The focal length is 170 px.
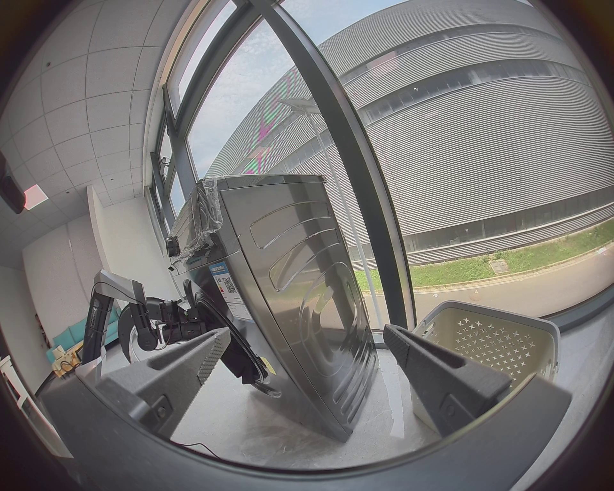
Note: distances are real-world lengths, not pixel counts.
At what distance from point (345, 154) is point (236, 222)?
0.395 metres

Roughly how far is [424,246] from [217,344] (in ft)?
2.200

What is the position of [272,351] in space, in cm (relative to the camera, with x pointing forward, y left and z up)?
(25.9, 5.9, -18.8)

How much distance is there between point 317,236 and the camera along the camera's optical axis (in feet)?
1.377

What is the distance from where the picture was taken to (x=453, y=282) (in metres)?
0.505

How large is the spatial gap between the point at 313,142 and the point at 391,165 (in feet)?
1.147

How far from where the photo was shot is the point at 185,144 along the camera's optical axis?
1.366 meters

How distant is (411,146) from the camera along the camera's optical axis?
45.1 cm

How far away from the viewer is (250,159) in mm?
910

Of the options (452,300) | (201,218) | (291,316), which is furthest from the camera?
(452,300)

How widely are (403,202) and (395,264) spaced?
22.8cm

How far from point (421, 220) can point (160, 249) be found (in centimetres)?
497.2

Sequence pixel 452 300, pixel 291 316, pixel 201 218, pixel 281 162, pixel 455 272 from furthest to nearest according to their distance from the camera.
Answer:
pixel 281 162 → pixel 455 272 → pixel 452 300 → pixel 291 316 → pixel 201 218

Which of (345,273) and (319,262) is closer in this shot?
(319,262)

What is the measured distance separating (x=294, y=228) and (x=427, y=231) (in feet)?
1.588

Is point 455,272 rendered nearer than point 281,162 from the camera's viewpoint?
Yes

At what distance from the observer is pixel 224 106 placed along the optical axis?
920mm

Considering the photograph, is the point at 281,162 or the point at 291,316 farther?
the point at 281,162

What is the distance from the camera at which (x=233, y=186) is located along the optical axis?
10.05 inches

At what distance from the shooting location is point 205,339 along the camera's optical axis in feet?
0.244

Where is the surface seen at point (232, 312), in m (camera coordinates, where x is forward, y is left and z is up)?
(0.287, 0.141, -0.127)

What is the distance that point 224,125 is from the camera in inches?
38.26

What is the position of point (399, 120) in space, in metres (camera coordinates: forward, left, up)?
(0.444, -0.322, 0.430)
